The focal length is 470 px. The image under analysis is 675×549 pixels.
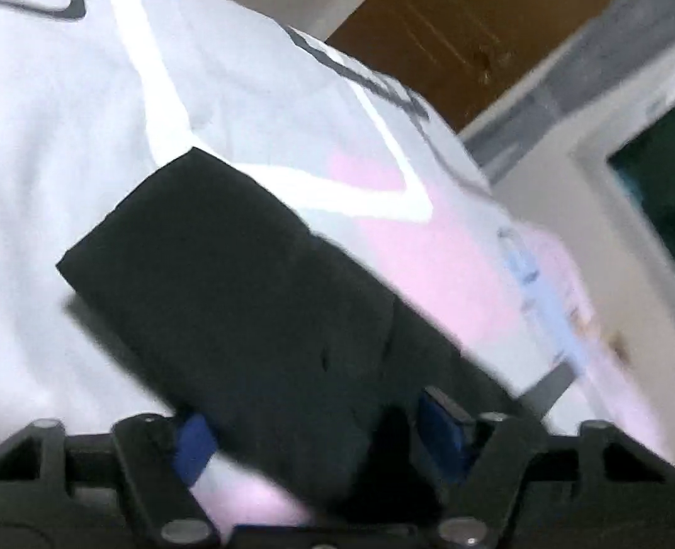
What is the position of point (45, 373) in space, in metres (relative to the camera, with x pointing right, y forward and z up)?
(-0.079, 0.107, -0.026)

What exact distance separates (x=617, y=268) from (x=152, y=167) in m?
1.844

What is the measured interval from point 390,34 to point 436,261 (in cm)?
193.1

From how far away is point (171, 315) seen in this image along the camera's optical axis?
0.427 feet

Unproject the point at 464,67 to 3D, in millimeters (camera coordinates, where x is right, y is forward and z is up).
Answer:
(530, 1764, 857)

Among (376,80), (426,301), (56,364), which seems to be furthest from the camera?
(376,80)

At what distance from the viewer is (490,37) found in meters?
1.682

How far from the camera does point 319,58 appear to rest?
38.9 centimetres

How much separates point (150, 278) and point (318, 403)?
65 mm

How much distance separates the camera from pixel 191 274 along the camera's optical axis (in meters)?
0.140

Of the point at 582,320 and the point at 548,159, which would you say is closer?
the point at 582,320

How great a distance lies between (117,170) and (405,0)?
211.2 centimetres

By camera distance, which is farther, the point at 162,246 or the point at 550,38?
the point at 550,38

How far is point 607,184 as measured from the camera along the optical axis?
1.597 metres

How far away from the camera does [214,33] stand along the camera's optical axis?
0.275 m

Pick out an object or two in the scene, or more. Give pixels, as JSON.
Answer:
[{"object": "black sleeve", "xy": [243, 312]}]

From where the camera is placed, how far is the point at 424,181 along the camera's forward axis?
39.4 cm

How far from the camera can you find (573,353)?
0.486 meters
